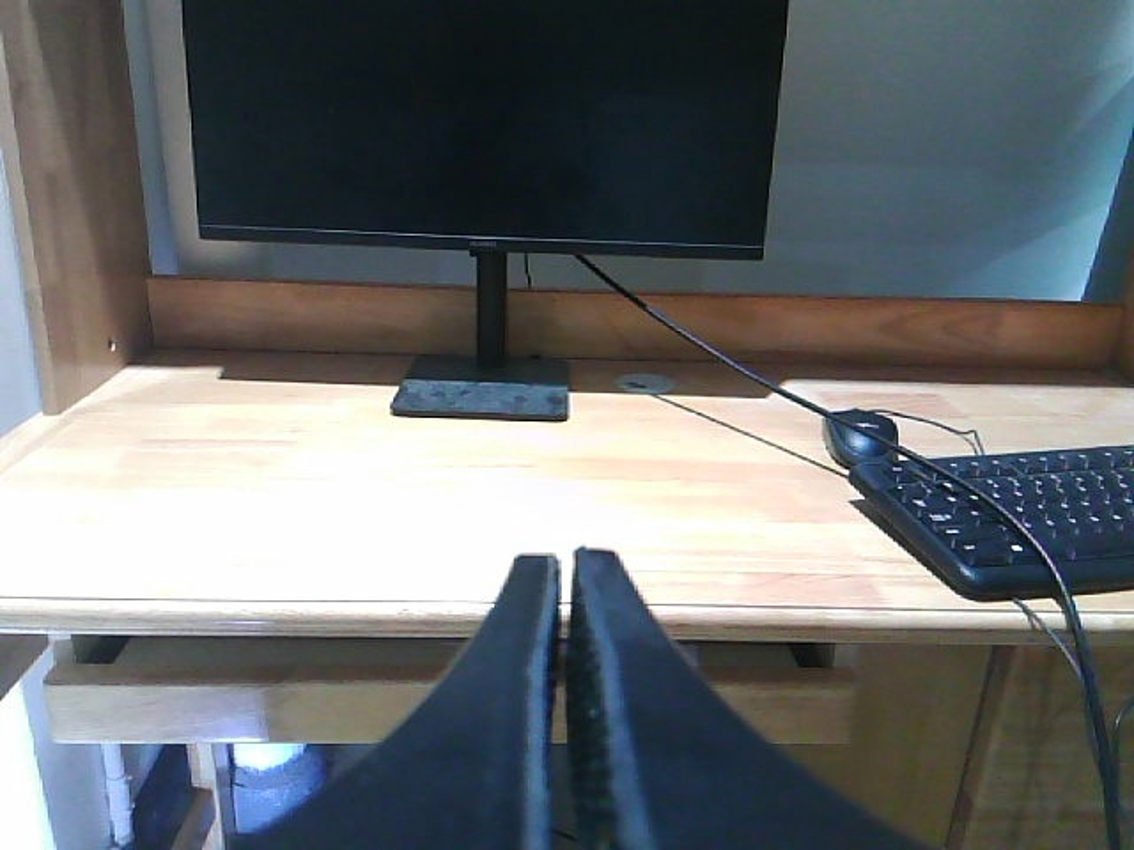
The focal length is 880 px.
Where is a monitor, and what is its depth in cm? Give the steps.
Pixel: (484, 124)
Endpoints: (197, 210), (768, 210)
Apparent span = 768 - 197 = 571 px
Physical span ~ 53.7 cm
Depth = focal length * physical span / apparent span = 880 * 53.7 / 571 = 82.8 cm
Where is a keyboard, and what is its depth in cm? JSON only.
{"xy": [1026, 514], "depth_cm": 65.1}
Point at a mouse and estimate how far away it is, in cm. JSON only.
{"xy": [863, 432], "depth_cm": 78.7}
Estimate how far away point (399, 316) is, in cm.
102.0
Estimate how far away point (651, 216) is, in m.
0.842
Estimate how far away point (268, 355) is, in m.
1.009
